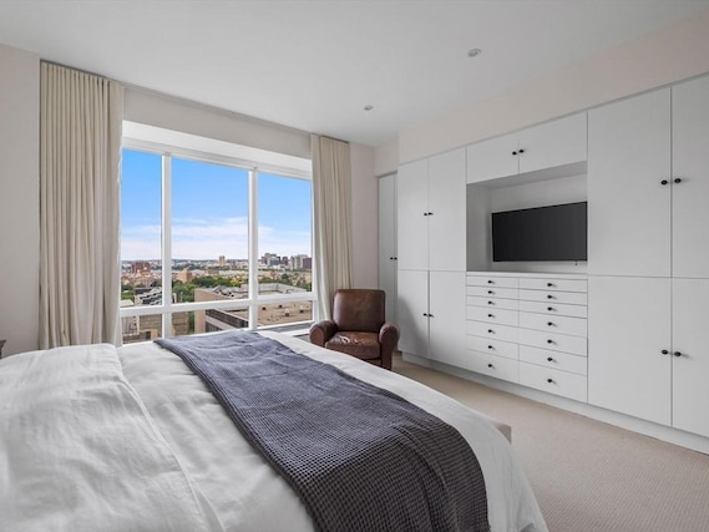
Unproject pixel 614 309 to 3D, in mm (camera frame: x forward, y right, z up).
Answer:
(2768, 1929, -324)

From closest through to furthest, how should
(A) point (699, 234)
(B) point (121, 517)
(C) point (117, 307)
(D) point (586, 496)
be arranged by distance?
(B) point (121, 517)
(D) point (586, 496)
(A) point (699, 234)
(C) point (117, 307)

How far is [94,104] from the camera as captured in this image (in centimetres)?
289

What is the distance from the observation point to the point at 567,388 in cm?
303

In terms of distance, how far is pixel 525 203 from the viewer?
3.71m

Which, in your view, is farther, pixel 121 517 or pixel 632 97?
pixel 632 97

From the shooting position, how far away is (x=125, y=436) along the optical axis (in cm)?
104

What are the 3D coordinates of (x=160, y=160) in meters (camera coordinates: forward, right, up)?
(3.72, -2.04, 1.11)

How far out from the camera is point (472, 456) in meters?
1.21

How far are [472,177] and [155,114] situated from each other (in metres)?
3.07

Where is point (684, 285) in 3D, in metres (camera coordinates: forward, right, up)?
(2.45, 2.15, -0.13)

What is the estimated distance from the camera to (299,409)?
1.37 m

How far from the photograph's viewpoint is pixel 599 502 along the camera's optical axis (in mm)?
1911

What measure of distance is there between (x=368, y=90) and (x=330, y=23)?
0.98 metres

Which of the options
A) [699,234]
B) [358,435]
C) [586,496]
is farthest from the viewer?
[699,234]

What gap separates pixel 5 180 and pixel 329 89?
8.47 feet

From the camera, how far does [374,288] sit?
5.04m

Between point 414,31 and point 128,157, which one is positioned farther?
point 128,157

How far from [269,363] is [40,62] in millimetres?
2917

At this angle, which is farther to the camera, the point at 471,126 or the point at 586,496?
the point at 471,126

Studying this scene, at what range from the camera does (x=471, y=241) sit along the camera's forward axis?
12.5ft

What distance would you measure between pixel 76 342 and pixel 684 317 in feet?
14.3

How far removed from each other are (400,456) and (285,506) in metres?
0.37
